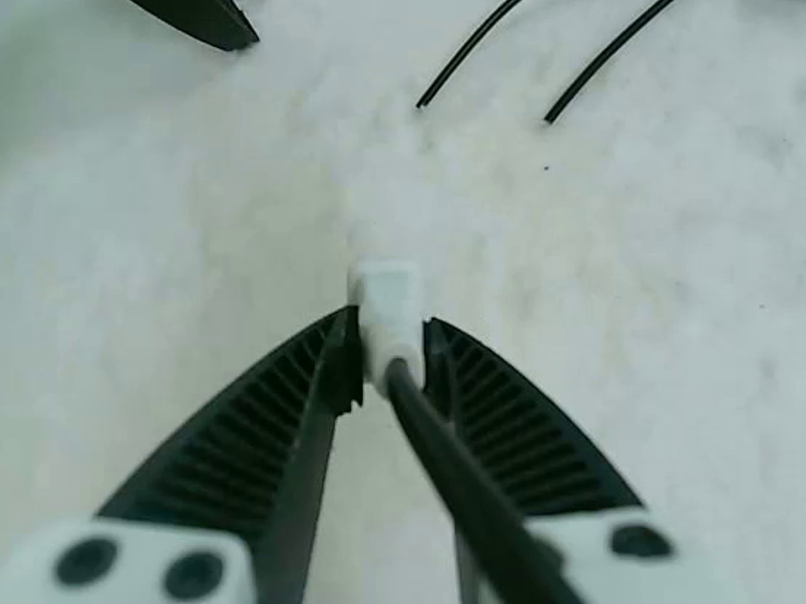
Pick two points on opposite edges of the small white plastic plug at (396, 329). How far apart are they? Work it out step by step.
Actual size ≈ 1.2 cm
Endpoints: (360, 329), (422, 329)
Size in pixels = 422 - 360 = 62 px
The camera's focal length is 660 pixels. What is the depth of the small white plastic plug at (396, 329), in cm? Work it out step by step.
Depth = focal length × actual size / size in pixels = 660 × 1.2 / 62 = 12.8 cm
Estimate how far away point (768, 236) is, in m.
0.192
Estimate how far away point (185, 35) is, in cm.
26.8
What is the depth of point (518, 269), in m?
0.203
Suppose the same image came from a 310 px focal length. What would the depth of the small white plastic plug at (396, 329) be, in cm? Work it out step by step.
Depth = focal length × actual size / size in pixels = 310 × 1.2 / 62 = 6.0 cm
